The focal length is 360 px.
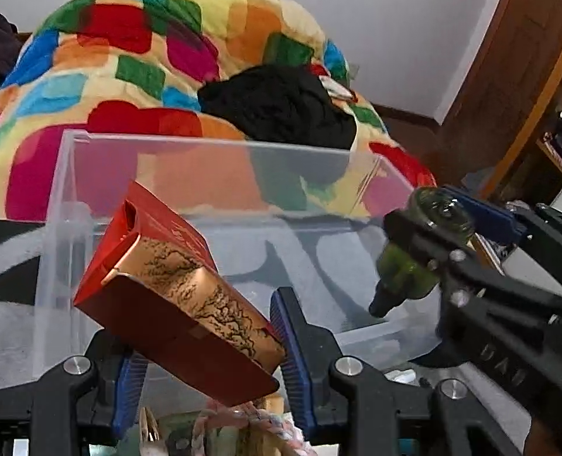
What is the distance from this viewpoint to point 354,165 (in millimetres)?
291

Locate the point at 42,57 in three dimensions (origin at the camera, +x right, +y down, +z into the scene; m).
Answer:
(-0.441, -0.326, 0.515)

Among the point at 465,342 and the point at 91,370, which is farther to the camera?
the point at 465,342

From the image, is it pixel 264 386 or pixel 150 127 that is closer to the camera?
pixel 264 386

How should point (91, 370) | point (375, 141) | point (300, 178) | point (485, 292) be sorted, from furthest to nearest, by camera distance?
1. point (375, 141)
2. point (300, 178)
3. point (485, 292)
4. point (91, 370)

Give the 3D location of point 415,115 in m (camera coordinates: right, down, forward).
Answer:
(0.993, -0.778, 2.371)

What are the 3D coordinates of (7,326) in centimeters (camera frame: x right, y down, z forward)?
(-14.7, 5.8, 15.1)

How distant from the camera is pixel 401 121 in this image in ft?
7.65

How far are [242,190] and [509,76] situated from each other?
225.4 cm

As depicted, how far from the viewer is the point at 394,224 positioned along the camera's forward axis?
0.17 meters

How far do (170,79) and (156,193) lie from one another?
1.617 ft

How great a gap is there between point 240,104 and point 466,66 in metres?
2.19

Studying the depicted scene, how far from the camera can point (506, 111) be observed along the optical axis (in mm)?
1805

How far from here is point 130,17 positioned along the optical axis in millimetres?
602

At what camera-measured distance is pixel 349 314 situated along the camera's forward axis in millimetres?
257

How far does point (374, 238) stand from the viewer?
33.4 centimetres

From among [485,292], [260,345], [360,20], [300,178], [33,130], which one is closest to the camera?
[260,345]

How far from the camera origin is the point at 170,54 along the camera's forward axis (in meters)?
0.65

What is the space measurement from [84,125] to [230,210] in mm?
263

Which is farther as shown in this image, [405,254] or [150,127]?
[150,127]

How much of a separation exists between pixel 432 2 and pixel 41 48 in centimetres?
207.8

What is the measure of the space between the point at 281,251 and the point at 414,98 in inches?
93.19

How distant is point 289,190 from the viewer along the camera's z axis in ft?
0.92
